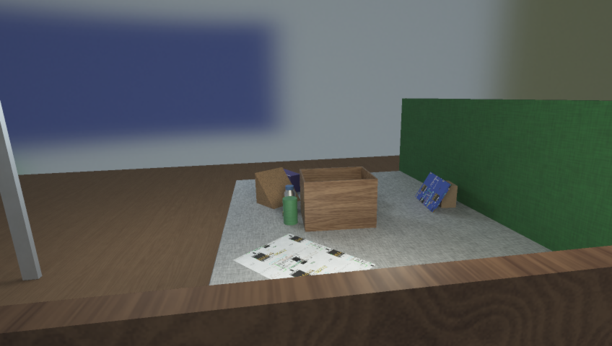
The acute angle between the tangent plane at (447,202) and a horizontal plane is 90 degrees.
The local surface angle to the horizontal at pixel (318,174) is 90 degrees.
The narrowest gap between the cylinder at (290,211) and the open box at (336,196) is 1.7 cm.
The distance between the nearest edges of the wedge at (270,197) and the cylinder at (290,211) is 12.9 cm.
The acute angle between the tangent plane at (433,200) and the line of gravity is 29 degrees.
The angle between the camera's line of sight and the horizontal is 14 degrees.
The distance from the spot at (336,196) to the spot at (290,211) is 16.3 cm.
